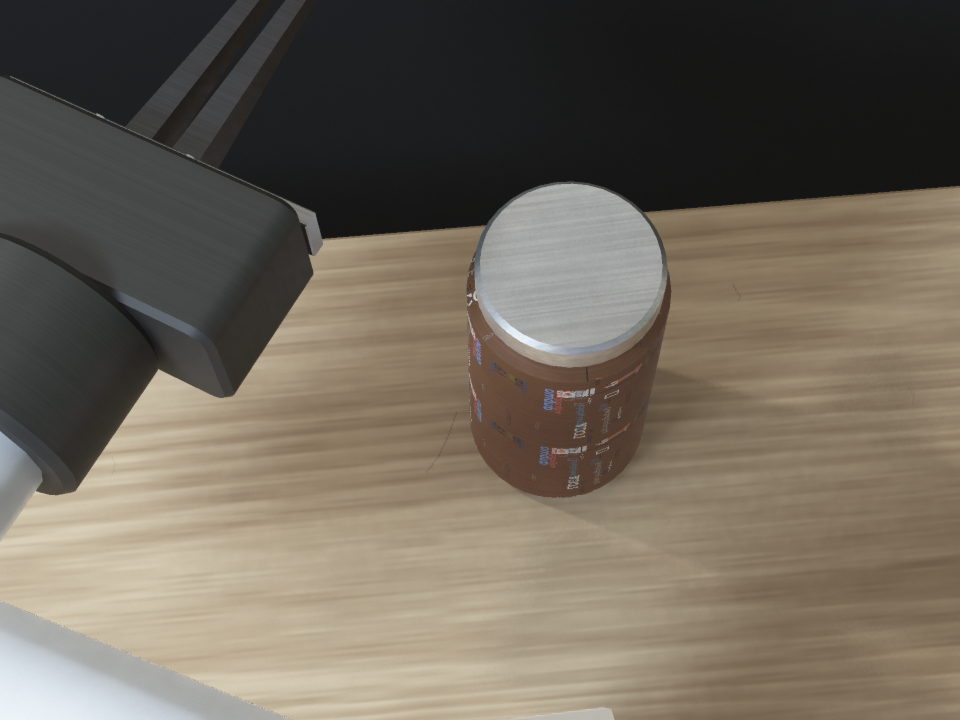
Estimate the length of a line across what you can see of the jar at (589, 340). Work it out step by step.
True size ≈ 7.2 cm
Endpoints: (468, 340), (662, 340)
Size in pixels = 662 − 468 = 194 px
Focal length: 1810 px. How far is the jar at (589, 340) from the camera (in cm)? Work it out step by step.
Depth = focal length × true size / size in pixels = 1810 × 7.2 / 194 = 67.2 cm
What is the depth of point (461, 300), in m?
0.805
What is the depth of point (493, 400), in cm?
69.4
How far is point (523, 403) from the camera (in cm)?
67.4
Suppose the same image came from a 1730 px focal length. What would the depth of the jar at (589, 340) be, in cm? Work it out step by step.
Depth = focal length × true size / size in pixels = 1730 × 7.2 / 194 = 64.2 cm
